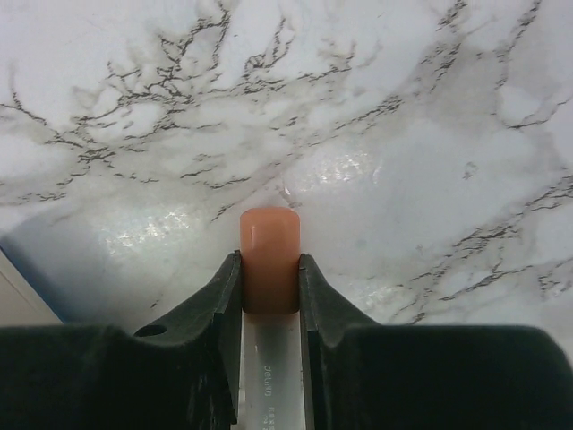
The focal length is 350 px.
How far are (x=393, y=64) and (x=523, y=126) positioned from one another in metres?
0.070

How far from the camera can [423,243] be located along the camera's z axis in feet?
0.552

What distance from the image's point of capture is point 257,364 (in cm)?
14.1

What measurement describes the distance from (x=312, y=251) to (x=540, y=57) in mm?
140

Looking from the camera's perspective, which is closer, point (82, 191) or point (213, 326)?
point (213, 326)

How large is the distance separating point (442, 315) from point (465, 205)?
0.056 metres

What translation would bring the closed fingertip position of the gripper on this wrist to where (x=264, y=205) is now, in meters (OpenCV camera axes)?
(-0.005, -0.025, 0.010)

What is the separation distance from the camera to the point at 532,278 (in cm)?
17.5

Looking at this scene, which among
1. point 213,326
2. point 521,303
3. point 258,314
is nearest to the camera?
point 213,326

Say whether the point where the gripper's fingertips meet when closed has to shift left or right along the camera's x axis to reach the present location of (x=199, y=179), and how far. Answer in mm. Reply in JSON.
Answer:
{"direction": "left", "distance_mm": 34}

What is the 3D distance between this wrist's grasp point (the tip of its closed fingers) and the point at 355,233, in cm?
4.2

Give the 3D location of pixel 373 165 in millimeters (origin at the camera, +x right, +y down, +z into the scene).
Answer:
(39, -24, 162)

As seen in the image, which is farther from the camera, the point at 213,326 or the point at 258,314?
the point at 258,314

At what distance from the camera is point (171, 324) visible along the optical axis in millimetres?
77

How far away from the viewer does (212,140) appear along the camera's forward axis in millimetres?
155

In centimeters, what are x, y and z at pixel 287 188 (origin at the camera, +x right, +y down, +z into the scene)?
(-0.1, -1.3, 16.0)

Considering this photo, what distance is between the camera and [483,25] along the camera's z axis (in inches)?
6.22

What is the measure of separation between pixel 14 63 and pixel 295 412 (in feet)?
0.615

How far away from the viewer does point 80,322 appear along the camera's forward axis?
160 millimetres

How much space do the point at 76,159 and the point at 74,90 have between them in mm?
29

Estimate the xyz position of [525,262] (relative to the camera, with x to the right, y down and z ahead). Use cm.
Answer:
(11.8, 2.3, 17.4)

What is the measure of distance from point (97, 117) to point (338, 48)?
10.9 cm

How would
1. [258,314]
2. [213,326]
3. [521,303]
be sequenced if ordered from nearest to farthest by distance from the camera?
[213,326] → [258,314] → [521,303]

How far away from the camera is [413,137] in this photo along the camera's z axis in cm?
16.2

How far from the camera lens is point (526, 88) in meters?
0.163

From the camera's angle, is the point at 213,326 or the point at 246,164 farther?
the point at 246,164

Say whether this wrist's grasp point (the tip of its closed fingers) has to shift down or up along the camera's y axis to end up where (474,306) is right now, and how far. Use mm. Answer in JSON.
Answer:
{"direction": "down", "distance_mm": 25}
